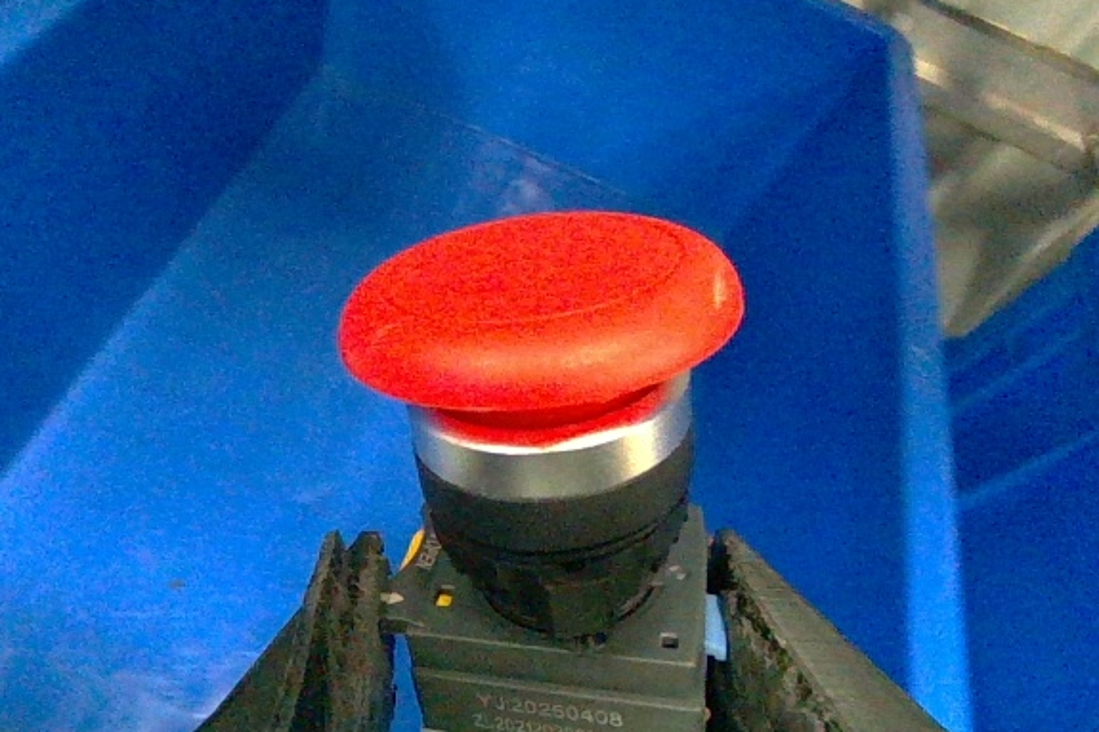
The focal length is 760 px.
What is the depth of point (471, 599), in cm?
8.5
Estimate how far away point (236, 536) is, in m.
0.32
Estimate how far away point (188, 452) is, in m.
0.34
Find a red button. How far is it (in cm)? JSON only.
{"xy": [536, 314], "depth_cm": 6.7}
